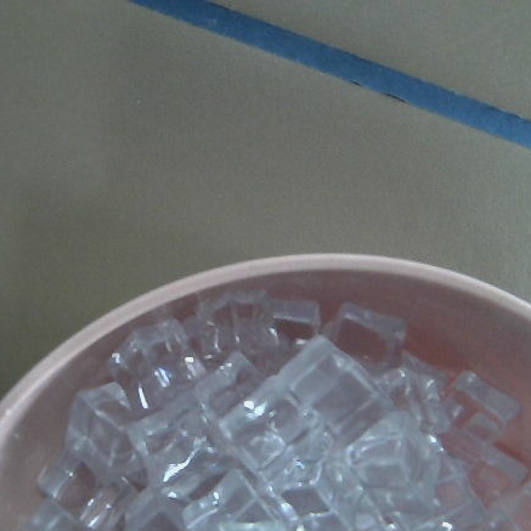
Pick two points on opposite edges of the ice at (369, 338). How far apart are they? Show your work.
Actual span ≈ 2.6 cm
Endpoints: (326, 325), (401, 349)
Span in pixels = sqrt((401 - 326)^2 + (349 - 325)^2) = 79 px
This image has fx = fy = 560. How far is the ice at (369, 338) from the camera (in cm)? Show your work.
Distance from the camera = focal length * actual span / span in pixels = 560 * 2.6 / 79 = 18.4 cm
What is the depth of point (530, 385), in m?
0.17
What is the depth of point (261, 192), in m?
0.22
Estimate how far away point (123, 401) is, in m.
0.18
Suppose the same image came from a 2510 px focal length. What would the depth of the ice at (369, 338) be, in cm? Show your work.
Distance from the camera = focal length * actual span / span in pixels = 2510 * 2.6 / 79 = 82.6 cm
